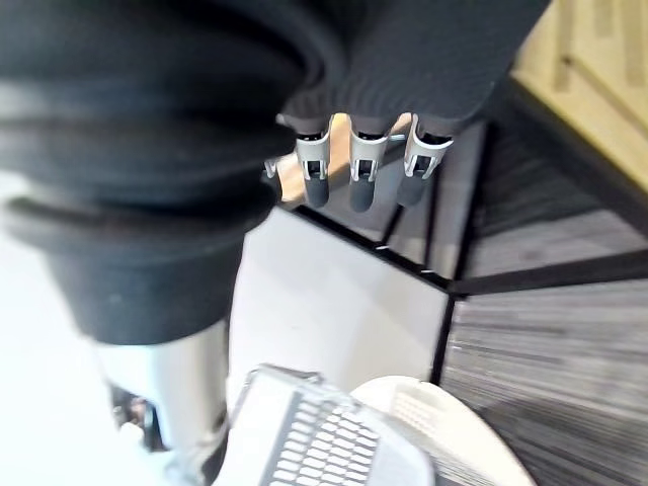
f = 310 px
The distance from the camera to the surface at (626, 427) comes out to twenty-one inches.
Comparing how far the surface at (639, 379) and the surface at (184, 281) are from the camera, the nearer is the surface at (184, 281).
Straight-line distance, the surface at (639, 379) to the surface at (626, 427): four inches.
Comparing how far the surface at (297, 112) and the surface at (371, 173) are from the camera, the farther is the surface at (371, 173).
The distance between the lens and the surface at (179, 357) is three inches.
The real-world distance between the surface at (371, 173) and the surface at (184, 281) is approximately five inches.
